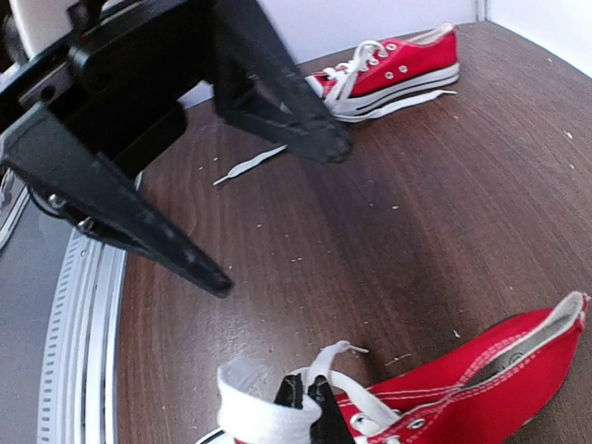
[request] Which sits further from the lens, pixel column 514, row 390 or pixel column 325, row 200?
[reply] pixel column 325, row 200
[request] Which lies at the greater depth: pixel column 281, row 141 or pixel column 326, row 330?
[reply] pixel column 326, row 330
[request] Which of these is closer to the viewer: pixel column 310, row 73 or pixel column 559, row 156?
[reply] pixel column 559, row 156
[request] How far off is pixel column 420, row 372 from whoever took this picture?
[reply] 13.7 cm
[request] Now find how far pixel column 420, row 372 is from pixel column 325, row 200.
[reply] 18.6 cm
